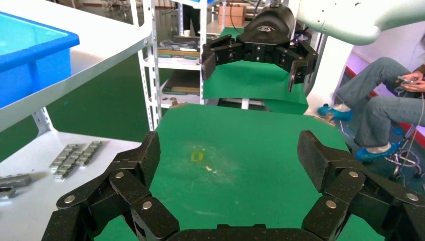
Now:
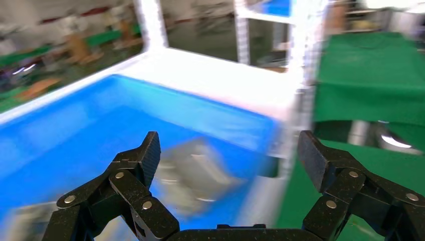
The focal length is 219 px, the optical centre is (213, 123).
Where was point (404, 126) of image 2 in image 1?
[274, 102]
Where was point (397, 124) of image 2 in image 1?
[270, 100]
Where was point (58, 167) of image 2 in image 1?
out of view
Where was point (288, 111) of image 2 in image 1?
[127, 50]
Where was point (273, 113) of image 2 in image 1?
[112, 52]
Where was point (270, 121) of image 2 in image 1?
[75, 36]
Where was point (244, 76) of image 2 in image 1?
[97, 23]
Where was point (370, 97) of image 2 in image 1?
[248, 77]
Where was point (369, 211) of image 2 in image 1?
on the gripper
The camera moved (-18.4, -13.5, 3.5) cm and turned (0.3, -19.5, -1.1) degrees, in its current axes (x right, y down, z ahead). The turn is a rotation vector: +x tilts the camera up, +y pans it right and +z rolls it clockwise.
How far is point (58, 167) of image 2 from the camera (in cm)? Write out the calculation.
Same point in image 1: out of view, so can't triangulate
Depth by eye ≈ 41.1 cm
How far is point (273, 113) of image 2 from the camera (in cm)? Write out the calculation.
Same point in image 1: (112, 52)
Lens distortion: small
Without the rotation = (112, 52) rotated by (-0.3, 19.5, 1.1) degrees = (194, 58)
Shift in x = 194 − 273 = -79 px
Pixels from centre = 194 − 213 = -19 px
Depth = (focal length × move right − pixels from centre × move ahead) / shift = (219 × (-18.4) − (-19) × 3.5) / (-79) = (-4029.6 − (-66.5)) / (-79) = -3963.1 / (-79) = 50.2 cm
